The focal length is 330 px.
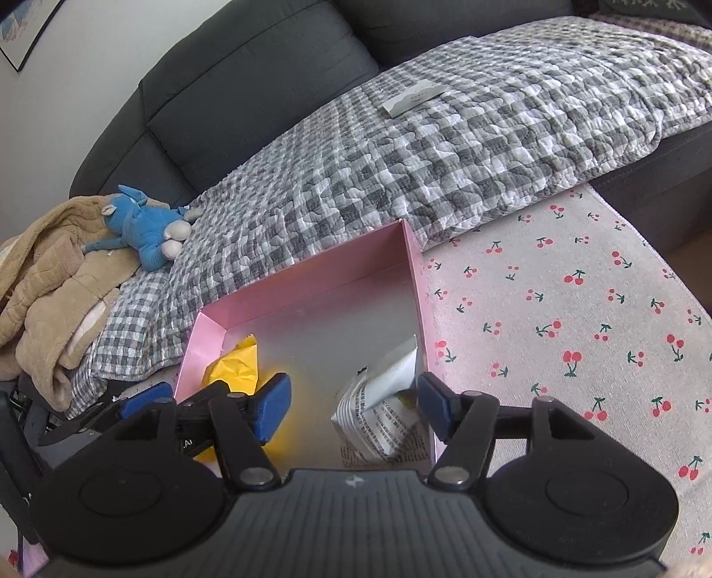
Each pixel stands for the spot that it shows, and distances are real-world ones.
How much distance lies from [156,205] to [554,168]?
81.7 cm

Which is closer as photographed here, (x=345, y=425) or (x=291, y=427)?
(x=345, y=425)

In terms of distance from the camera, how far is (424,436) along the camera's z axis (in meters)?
0.168

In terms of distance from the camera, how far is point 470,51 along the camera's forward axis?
43.1cm

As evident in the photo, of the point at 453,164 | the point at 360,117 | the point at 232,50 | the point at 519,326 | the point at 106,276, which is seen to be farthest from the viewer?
the point at 106,276

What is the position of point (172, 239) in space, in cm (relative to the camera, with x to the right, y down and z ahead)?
(-37.4, -13.1, 60.7)

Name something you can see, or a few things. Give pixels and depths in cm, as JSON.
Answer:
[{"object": "cherry-print cloth", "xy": [579, 311], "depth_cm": 18.6}]

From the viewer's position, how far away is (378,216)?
11.75 inches

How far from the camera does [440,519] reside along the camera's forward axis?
4.4 centimetres

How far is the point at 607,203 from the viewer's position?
219mm

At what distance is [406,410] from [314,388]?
10.7 centimetres

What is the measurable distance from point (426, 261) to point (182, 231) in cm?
53.3

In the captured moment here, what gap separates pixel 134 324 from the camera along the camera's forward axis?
53.0cm

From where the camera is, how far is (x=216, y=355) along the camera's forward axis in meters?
0.356

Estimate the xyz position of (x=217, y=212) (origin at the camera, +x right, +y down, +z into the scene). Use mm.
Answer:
(-263, -174, 587)

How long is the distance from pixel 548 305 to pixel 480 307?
0.052m

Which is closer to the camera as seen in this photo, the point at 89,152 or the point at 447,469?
the point at 447,469

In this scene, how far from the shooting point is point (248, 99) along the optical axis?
2.095 ft
